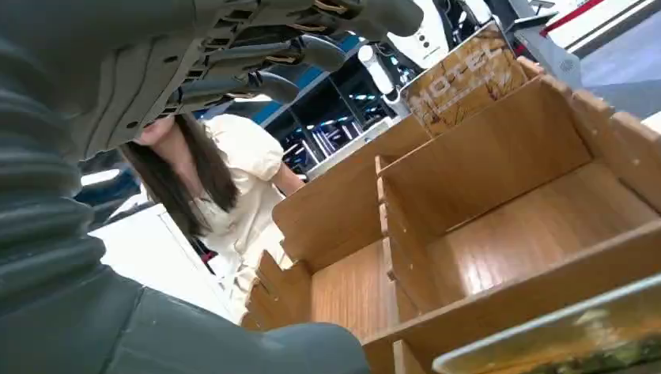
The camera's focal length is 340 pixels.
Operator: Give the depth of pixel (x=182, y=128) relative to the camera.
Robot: ~31.9 inches
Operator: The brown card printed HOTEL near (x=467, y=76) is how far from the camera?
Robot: ~6.5 inches
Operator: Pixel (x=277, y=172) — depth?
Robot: ~37.6 inches
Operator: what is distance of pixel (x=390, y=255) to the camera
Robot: ~5.6 inches
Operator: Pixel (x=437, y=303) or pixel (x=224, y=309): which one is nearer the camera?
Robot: pixel (x=437, y=303)
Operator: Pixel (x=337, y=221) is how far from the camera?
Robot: ~9.5 inches
